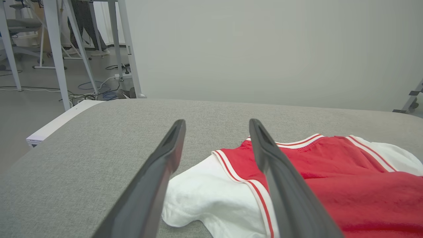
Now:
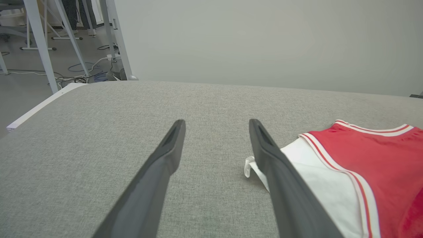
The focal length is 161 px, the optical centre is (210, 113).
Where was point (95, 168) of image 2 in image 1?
[123, 164]
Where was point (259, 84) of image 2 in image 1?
[255, 101]
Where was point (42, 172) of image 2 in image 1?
[81, 168]
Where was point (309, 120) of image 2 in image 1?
[291, 130]
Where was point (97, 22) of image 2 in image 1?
[106, 44]
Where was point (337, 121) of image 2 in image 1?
[315, 131]
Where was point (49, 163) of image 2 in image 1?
[85, 161]
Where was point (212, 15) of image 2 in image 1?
[213, 44]
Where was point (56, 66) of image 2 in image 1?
[67, 84]
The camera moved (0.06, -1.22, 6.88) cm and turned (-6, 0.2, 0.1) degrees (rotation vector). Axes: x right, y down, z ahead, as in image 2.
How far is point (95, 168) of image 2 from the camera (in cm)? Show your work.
Match in image 1: (123, 164)
Lens distortion: small
Without the rotation = (123, 164) rotated by (6, -0.2, -0.1) degrees = (125, 146)
Shift in x = 125 - 95 = 30 px
Pixels from centre = 125 - 210 = -85 px
Depth = (focal length × move right - pixels from centre × move ahead) / shift = (161 × 0.06 - (-85) × 6.88) / 30 = (9.66 - (-584.8)) / 30 = 594.46 / 30 = 19.8 cm
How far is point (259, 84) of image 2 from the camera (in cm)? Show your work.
Match in image 1: (255, 101)
Lens distortion: small
Without the rotation = (255, 101) rotated by (6, -0.2, -0.1) degrees = (255, 84)
Shift in x = 255 - 259 = -4 px, too small to triangulate
Estimated depth ≈ 64.4 cm
